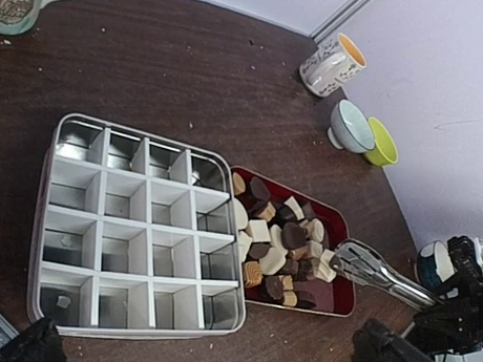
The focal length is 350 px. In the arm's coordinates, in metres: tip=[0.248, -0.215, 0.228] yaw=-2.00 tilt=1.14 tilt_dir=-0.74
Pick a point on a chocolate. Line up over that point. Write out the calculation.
Chocolate: pixel (293, 236)
Where the gripper would land: (60, 356)
Offset right in the image ~ 0.246 m
Offset up in the image ~ 0.160 m
Image right, in the arm's axes = (cos(yaw), sin(yaw)) = (cos(-2.00), sin(-2.00)) = (-0.416, -0.909)
Image up, in the arm's axes = (-sin(yaw), cos(yaw)) = (0.909, -0.416)
Move = offset right * image right + offset up * image up = 0.246 * (-0.416, -0.909) + 0.160 * (0.909, -0.416) = (0.043, -0.290) m
Goal = tip + move = (0.248, -0.215) + (0.043, -0.290) = (0.291, -0.505) m
Length of the move = sqrt(0.043**2 + (-0.290)**2) = 0.293 m
Lined up to begin with (within 0.02 m)? 0.293 >= 0.02, so no
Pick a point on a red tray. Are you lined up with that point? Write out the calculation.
Red tray: pixel (335, 297)
Where the gripper would land: (60, 356)
Offset right in the image ~ 0.359 m
Offset up in the image ~ 0.099 m
Image right, in the arm's axes = (cos(yaw), sin(yaw)) = (cos(-2.00), sin(-2.00)) = (-0.416, -0.909)
Image up, in the arm's axes = (-sin(yaw), cos(yaw)) = (0.909, -0.416)
Move = offset right * image right + offset up * image up = 0.359 * (-0.416, -0.909) + 0.099 * (0.909, -0.416) = (-0.059, -0.368) m
Goal = tip + move = (0.248, -0.215) + (-0.059, -0.368) = (0.189, -0.583) m
Length of the move = sqrt((-0.059)**2 + (-0.368)**2) = 0.373 m
Lined up (within 0.02 m)? 0.373 >= 0.02, so no
